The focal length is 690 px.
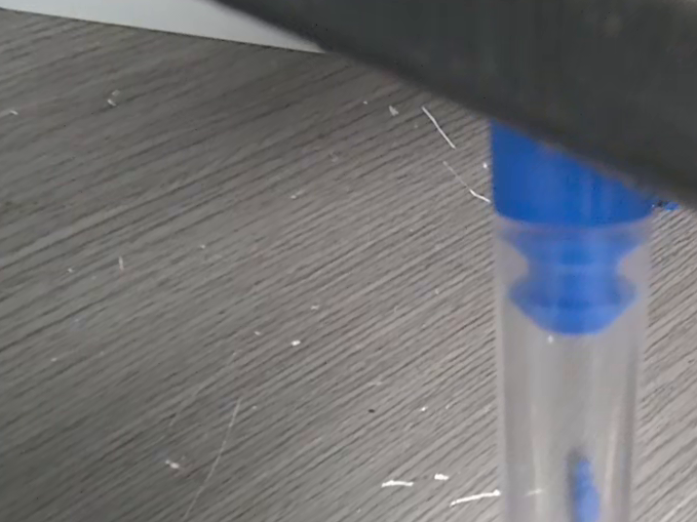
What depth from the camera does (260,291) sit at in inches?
8.91

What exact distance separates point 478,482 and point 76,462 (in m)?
0.112

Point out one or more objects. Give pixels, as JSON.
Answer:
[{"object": "small blue fleck", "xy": [582, 493]}, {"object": "bright blue plastic stopper", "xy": [557, 188]}]

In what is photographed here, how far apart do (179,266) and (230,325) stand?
2.2 cm

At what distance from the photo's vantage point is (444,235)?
240 millimetres

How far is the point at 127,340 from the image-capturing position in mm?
217

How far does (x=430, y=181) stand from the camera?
0.245 meters

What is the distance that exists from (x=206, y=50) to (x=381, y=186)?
6.7 centimetres

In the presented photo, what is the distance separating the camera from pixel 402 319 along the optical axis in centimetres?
22.9

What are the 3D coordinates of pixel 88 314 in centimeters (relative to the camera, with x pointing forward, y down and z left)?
(21.8, 1.5, 6.8)

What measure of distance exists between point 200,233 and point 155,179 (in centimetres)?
2.0

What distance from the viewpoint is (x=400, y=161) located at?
24.6 centimetres

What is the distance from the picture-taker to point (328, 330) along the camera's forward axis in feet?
0.737

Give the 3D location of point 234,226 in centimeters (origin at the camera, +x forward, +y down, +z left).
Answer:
(23.2, -0.9, 3.2)

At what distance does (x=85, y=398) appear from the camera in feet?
0.693
